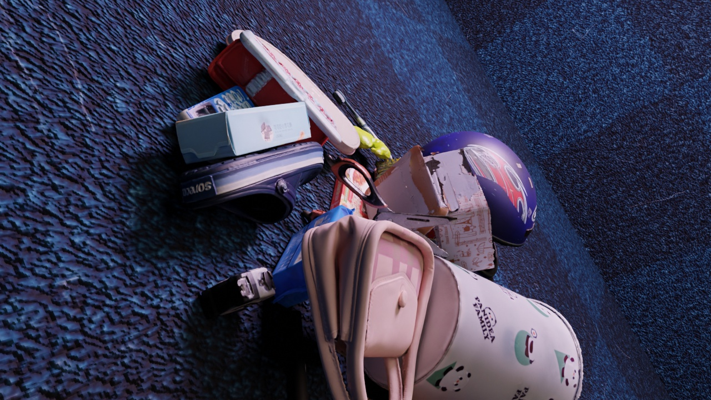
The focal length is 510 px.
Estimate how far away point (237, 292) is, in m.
0.53
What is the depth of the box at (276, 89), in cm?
72.8
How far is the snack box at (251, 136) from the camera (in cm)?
62.5
